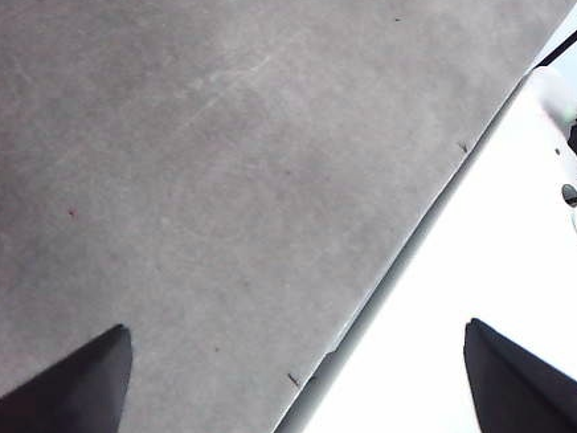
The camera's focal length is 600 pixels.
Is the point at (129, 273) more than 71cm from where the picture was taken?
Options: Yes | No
No
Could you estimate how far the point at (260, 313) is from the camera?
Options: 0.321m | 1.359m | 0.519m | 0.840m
0.321m
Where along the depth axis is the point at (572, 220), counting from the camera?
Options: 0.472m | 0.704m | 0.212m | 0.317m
0.472m
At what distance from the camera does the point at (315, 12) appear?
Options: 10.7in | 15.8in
15.8in
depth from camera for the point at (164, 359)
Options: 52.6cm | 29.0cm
29.0cm
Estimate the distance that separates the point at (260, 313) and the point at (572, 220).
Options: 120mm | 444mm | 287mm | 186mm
287mm
